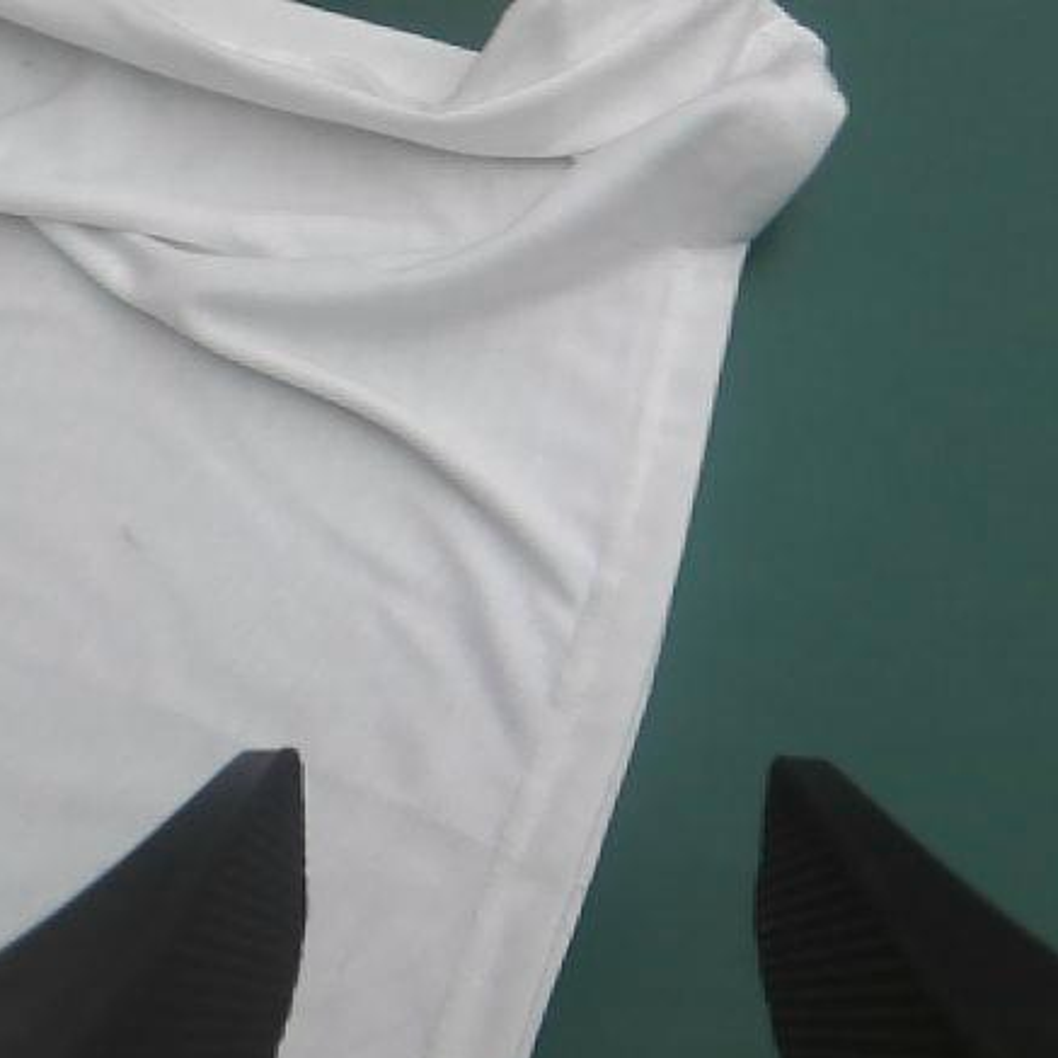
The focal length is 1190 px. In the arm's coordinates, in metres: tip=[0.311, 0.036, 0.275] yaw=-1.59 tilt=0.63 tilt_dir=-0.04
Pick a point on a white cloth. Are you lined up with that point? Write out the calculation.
White cloth: pixel (342, 502)
Going straight down, the gripper lands at: (505, 849)
Error right in the image ~ -0.047 m
Error up in the image ~ 0.090 m
Image right, in the arm's axes = (cos(yaw), sin(yaw)) = (cos(-1.59), sin(-1.59)) = (-0.019, -1.000)
Image up, in the arm's axes = (-sin(yaw), cos(yaw)) = (1.000, -0.019)
Move = error right * image right + error up * image up = -0.047 * (-0.019, -1.000) + 0.090 * (1.000, -0.019) = (0.091, 0.045) m
New position = tip + move = (0.311, 0.036) + (0.091, 0.045) = (0.402, 0.081) m
Length of the move = sqrt(0.091**2 + 0.045**2) = 0.102 m
Lined up (within 0.02 m)? 0.102 >= 0.02, so no
